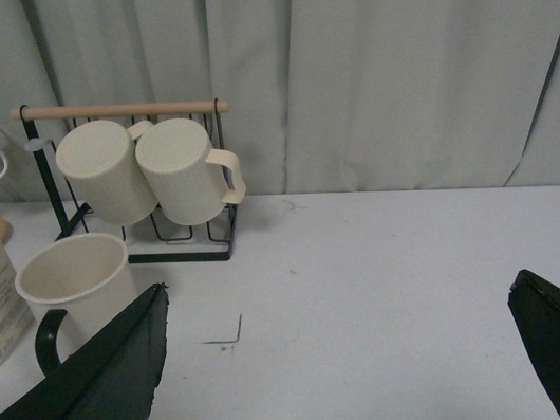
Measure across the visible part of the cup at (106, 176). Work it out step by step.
True size ≈ 11.3 cm
Opposite edges: (103, 121), (109, 223)
Apparent size = √((109 - 103)² + (223 - 121)²) = 102 px
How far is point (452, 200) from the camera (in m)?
0.614
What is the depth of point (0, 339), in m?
0.392
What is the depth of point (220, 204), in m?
0.473
